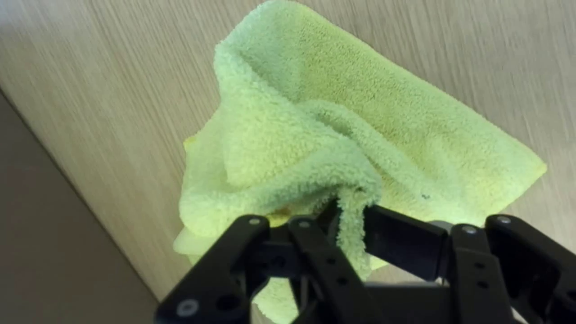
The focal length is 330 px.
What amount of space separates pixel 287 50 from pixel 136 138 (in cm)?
16.9

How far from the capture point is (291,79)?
0.697ft

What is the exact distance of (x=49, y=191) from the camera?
309 millimetres

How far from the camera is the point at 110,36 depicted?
0.895 ft

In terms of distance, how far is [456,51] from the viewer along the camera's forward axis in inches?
8.83

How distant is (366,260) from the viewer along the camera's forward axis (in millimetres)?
150

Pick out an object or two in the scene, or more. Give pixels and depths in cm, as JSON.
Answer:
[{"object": "towel", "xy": [378, 99], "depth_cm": 22.0}]

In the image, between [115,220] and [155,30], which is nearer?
[155,30]

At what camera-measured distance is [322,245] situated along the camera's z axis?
107 millimetres

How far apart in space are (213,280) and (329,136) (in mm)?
88

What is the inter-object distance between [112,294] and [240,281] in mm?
284

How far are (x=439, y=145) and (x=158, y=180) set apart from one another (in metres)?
0.239

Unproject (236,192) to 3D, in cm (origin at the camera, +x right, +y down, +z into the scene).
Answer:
(-2.7, 1.4, 16.7)

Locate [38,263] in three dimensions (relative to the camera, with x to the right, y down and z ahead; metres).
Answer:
(-0.208, 0.082, 0.273)

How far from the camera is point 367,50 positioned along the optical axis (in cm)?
21.9

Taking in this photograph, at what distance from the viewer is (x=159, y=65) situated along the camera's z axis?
0.270 meters

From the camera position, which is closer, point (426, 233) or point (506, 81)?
point (426, 233)

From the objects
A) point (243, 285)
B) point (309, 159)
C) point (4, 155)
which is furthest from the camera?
point (4, 155)
